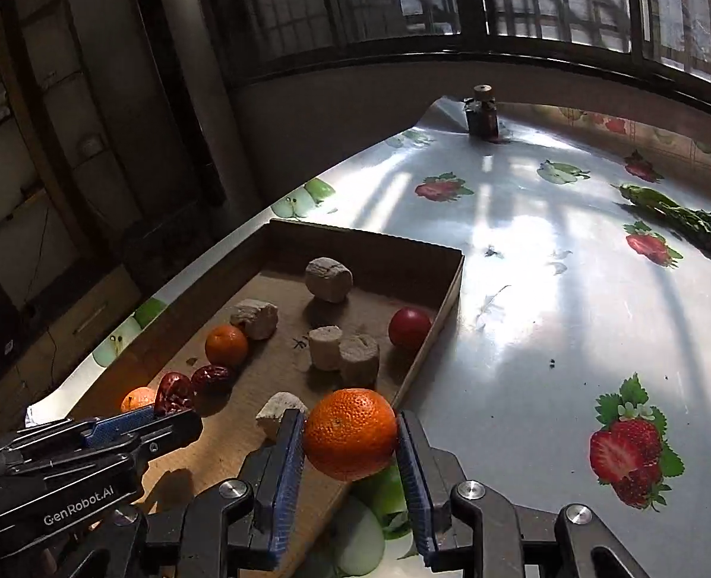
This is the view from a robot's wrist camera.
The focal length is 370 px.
range to the small dark jar seen at (x=483, y=114) ... 0.56 m
pixel (x=329, y=69) depth from viewpoint ... 1.39 m
pixel (x=363, y=19) depth from viewpoint ... 1.32 m
depth of the table seen at (x=561, y=331) ... 0.24 m
